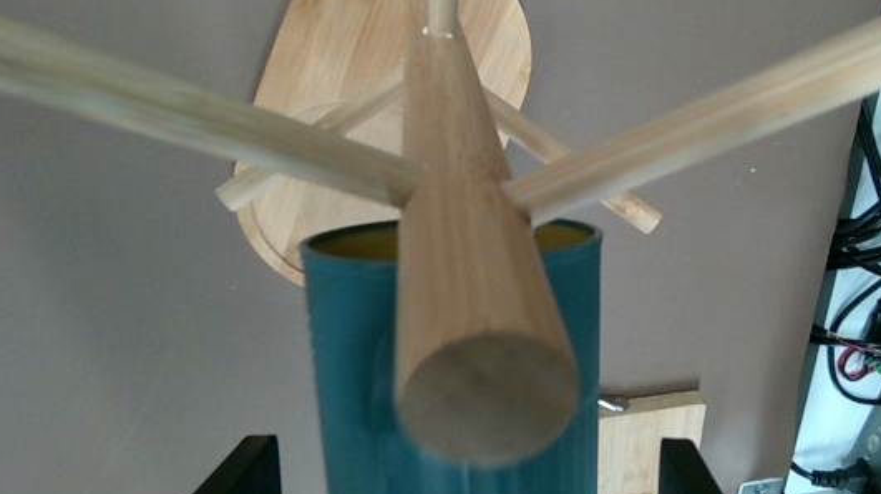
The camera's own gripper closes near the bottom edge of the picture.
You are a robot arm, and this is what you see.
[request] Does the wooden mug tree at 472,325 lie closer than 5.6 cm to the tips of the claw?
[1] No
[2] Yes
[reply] 1
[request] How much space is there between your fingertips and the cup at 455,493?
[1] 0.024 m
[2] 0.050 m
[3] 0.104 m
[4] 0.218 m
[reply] 2
